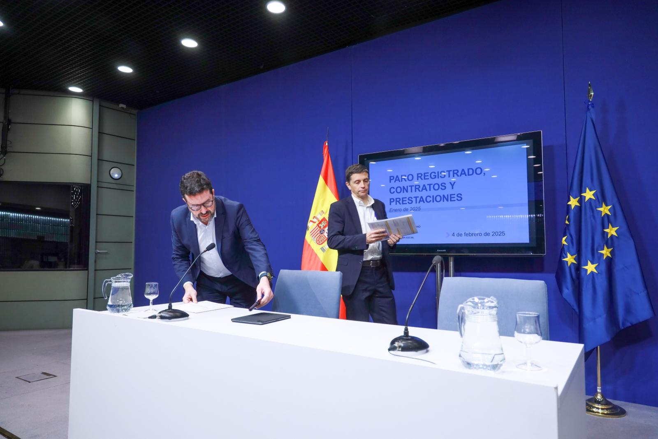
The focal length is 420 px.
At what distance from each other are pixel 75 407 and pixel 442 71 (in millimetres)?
3476

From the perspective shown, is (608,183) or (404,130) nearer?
(608,183)

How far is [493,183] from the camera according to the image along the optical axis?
3.16 metres

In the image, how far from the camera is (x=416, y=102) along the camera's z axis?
3.78m

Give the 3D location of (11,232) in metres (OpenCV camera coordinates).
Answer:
(-4.00, 0.16, 5.34)

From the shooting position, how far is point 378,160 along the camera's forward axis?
3721 mm

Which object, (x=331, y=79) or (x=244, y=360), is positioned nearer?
(x=244, y=360)

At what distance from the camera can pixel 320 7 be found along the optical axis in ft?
11.7

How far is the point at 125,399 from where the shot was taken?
5.72 ft

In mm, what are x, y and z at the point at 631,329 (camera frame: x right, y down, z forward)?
(2006, 730, 2814)

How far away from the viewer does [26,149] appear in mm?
5453

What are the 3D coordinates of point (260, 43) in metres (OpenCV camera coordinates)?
(-0.67, -1.73, 4.17)

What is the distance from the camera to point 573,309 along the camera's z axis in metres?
2.87

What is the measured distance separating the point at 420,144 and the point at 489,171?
74cm

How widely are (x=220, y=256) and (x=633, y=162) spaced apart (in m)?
2.79

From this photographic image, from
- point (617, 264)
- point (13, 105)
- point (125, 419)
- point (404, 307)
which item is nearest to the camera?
point (125, 419)

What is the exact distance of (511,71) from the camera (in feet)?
11.0

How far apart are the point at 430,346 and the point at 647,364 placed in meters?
2.35

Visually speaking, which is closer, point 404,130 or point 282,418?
point 282,418

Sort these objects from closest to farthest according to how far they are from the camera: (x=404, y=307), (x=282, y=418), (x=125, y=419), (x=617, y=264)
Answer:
(x=282, y=418)
(x=125, y=419)
(x=617, y=264)
(x=404, y=307)

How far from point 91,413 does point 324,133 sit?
3.16 meters

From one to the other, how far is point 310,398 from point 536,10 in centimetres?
336

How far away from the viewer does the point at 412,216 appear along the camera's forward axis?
2598mm
